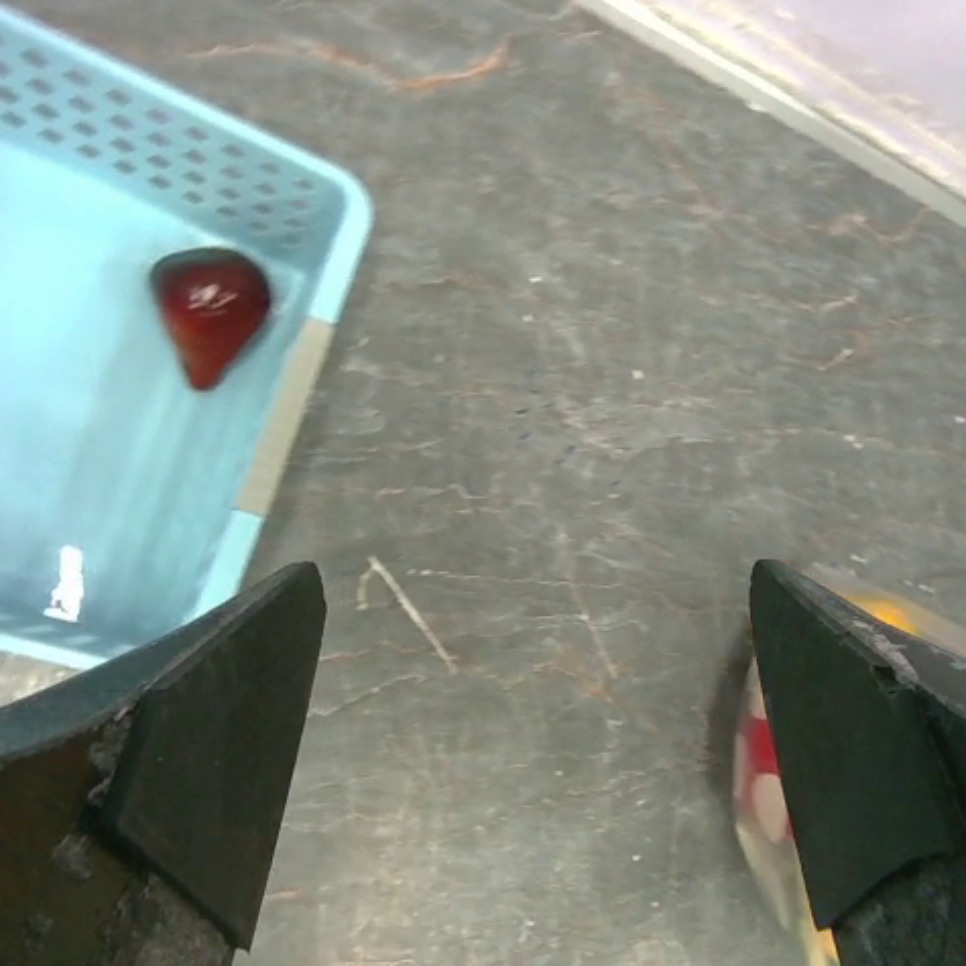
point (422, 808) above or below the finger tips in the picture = below
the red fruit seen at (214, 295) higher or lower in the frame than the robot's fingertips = higher
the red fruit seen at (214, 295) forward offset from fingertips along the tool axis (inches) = 7.5
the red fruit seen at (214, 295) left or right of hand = left
